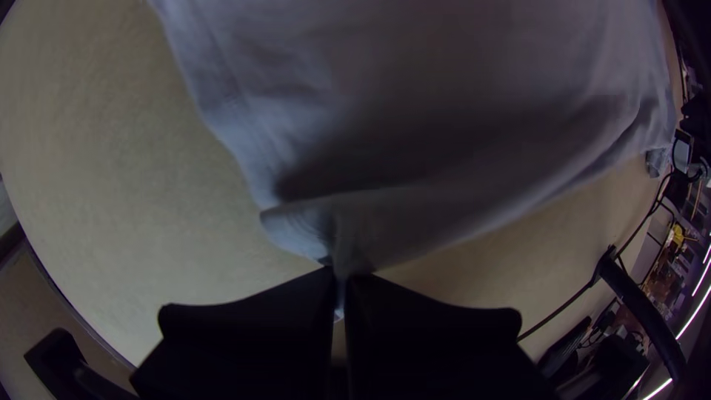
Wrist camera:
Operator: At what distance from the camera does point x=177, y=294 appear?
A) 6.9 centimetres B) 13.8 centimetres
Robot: B)
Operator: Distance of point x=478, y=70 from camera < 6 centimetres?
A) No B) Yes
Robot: A)
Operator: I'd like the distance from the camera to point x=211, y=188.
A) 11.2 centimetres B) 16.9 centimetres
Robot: A)
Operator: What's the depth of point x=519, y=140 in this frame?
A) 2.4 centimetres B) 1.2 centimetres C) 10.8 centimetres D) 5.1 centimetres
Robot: C)
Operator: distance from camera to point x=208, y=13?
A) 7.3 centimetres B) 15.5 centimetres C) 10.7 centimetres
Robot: A)
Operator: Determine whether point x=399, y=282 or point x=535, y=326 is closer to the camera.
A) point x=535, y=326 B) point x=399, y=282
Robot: B)
